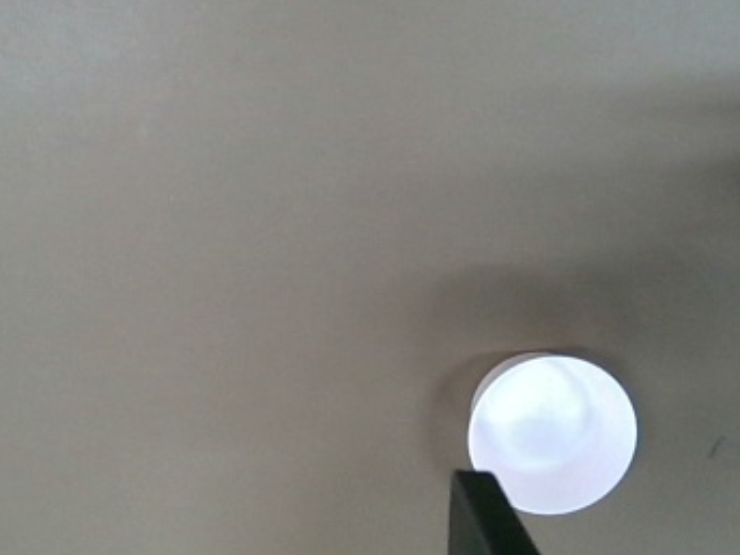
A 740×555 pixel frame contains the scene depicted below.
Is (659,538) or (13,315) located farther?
(659,538)

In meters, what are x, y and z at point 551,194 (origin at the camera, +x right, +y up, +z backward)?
(0.129, 0.061, -0.623)

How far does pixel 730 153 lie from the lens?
62.9 cm

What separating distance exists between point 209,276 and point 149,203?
70 millimetres

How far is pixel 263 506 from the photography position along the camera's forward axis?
65.7 cm

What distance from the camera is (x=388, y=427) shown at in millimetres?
652

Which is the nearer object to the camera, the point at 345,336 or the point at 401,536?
the point at 345,336

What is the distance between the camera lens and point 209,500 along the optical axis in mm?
652

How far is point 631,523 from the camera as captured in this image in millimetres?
689

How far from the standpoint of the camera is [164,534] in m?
0.655

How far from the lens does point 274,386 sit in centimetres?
63.6

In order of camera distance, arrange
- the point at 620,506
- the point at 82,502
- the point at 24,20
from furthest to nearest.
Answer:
the point at 620,506 → the point at 82,502 → the point at 24,20

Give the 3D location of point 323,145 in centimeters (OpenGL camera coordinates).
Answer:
(-3.4, 9.6, -59.9)

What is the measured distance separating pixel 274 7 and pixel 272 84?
5.4 centimetres

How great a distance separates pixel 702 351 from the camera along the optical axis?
662 millimetres

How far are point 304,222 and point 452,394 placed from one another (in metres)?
0.172

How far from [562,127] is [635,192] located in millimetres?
72

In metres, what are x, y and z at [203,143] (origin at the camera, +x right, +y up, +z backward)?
(-0.121, 0.097, -0.589)

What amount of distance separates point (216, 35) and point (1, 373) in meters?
0.303

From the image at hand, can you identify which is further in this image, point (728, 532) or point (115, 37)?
point (728, 532)

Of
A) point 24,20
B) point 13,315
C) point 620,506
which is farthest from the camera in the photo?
point 620,506

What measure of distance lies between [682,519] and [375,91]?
0.405 meters

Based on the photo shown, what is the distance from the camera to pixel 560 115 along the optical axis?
0.610 meters
